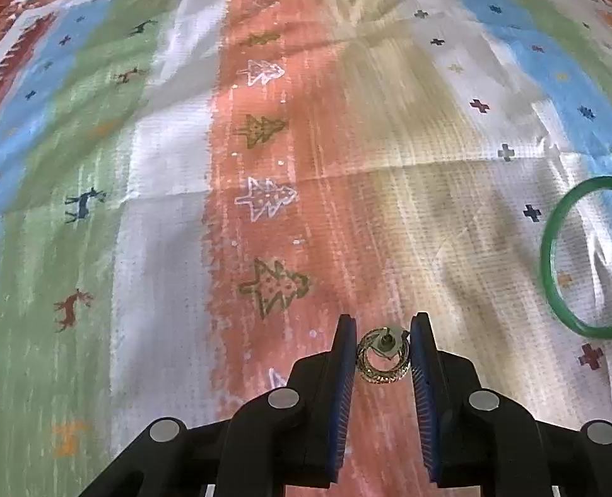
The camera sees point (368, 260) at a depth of 23.9 centimetres.
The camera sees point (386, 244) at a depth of 24.4 centimetres.
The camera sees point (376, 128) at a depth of 29.2 centimetres.
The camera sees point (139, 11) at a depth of 40.4 centimetres.
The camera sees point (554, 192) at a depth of 26.0 centimetres.
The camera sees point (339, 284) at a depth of 23.2 centimetres.
